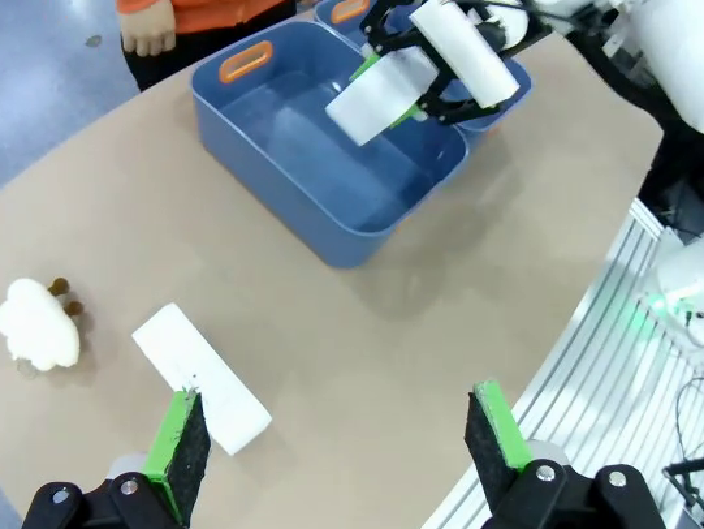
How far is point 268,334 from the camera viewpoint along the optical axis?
18.20 inches

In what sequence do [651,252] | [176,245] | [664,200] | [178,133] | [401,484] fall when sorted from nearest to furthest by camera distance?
[401,484], [176,245], [178,133], [651,252], [664,200]

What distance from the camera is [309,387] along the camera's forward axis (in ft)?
1.474

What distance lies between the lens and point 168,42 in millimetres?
643

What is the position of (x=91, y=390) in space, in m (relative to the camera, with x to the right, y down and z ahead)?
(-0.250, 0.120, 0.395)

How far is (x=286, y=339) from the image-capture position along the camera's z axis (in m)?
0.464

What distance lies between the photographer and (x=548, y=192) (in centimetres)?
64.2

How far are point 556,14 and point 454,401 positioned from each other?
0.379m

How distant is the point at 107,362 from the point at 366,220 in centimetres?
31.9

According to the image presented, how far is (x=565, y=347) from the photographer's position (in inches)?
28.05

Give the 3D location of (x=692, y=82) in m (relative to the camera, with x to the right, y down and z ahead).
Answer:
(0.266, -0.142, 0.280)

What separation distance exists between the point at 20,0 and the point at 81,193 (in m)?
2.290

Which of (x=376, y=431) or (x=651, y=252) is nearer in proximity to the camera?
(x=376, y=431)

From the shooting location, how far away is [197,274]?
18.46 inches

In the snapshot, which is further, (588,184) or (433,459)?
(588,184)

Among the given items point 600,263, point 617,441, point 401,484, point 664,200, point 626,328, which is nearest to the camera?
point 401,484

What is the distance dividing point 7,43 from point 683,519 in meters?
2.823

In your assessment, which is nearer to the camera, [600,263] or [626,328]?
[600,263]

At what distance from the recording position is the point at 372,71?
1.220ft

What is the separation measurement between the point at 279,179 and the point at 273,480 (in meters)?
0.285

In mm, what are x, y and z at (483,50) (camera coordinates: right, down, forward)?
(80, -129, 257)

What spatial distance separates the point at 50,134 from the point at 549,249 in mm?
1703

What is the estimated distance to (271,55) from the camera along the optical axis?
1.805ft
